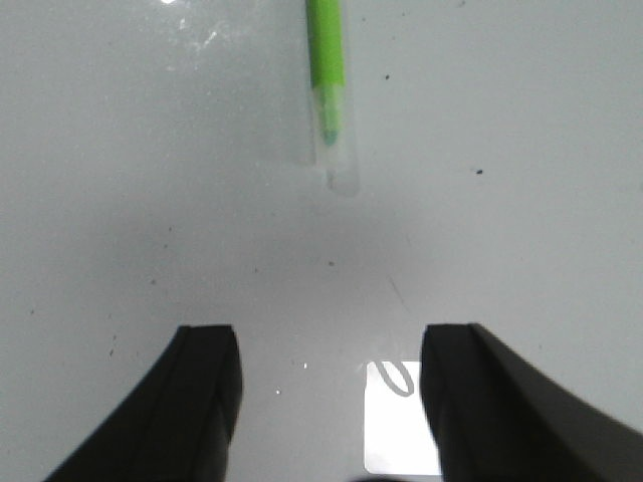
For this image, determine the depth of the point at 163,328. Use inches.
9.2 in

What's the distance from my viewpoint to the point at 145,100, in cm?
24.2 cm

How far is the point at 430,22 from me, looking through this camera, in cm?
24.3 cm

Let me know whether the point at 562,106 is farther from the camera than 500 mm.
no

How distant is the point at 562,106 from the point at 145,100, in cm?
20.1 cm

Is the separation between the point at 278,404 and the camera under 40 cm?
yes

